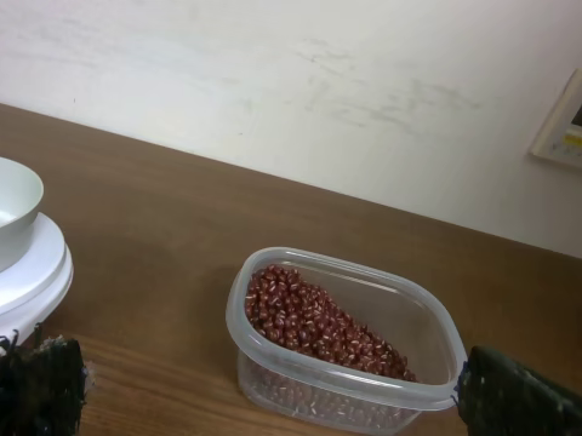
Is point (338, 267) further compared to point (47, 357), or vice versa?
point (338, 267)

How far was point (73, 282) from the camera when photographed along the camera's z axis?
1.069 ft

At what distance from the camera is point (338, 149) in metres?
0.608

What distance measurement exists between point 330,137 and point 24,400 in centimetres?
56.2

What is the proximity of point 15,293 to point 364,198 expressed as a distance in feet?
1.636

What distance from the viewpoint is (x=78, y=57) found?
1.851 feet

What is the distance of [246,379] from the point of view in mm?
269

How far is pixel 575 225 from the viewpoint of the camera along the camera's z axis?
64.3cm

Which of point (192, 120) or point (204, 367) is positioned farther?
point (192, 120)

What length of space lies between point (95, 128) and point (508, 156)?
0.637 m

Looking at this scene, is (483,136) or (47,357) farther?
(483,136)

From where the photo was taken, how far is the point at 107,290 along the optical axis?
1.081ft

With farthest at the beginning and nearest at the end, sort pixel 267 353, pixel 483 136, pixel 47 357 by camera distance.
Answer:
pixel 483 136 → pixel 267 353 → pixel 47 357

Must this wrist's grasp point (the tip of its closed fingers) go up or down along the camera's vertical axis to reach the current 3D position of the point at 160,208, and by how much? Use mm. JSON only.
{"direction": "up", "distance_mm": 45}

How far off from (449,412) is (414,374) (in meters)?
0.056

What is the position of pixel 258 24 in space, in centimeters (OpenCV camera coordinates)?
(-4.4, -26.4, 53.4)

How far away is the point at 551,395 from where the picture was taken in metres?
0.069

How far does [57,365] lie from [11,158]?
0.502 metres

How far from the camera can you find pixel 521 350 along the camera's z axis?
411 mm

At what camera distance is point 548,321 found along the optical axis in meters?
0.473

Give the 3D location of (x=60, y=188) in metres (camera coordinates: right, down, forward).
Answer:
(-0.267, -0.034, 0.442)

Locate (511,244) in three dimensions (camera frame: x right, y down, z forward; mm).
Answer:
(354, 42, 644)

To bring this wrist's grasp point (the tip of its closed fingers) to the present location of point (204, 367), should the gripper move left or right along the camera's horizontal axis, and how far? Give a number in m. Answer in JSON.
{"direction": "left", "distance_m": 0.061}

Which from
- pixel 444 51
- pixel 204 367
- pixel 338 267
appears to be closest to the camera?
pixel 204 367

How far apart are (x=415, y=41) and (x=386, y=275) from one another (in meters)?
0.366

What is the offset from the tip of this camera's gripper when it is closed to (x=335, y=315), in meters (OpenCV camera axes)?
(0.035, 0.037, 0.193)

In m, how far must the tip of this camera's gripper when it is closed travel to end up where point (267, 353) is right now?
0.141
